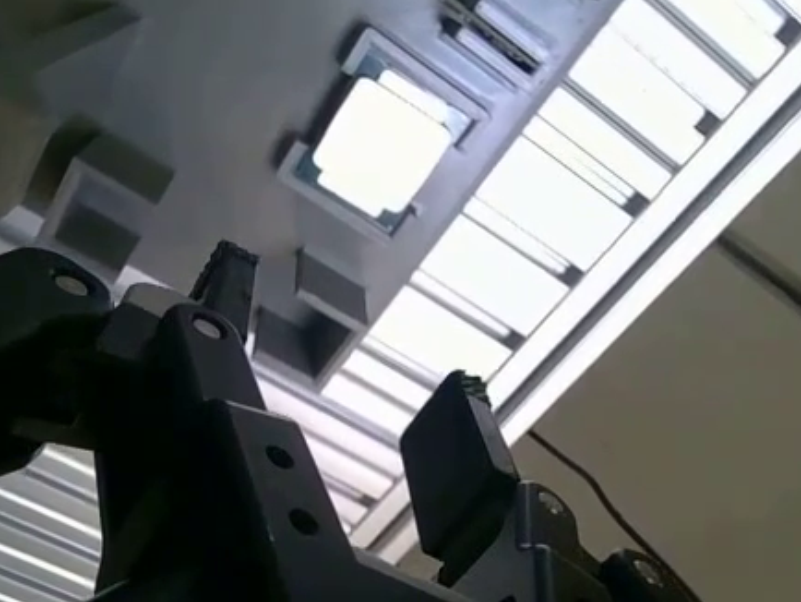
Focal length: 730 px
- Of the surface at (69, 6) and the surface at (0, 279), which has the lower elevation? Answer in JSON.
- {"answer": "surface at (69, 6)"}
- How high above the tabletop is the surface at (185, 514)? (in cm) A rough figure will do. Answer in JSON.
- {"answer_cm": 23}
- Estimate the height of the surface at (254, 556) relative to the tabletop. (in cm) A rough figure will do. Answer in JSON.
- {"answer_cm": 24}
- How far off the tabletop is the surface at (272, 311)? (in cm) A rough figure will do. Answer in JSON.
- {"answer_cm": 0}
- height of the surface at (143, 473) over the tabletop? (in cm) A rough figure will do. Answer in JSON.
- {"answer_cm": 22}
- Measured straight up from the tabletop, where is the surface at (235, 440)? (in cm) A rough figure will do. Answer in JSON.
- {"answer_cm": 22}
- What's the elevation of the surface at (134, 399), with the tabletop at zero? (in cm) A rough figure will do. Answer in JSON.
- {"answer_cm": 21}
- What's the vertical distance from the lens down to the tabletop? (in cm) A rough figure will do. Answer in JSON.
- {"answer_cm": 29}
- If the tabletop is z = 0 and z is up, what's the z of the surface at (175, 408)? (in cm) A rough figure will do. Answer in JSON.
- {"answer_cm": 21}
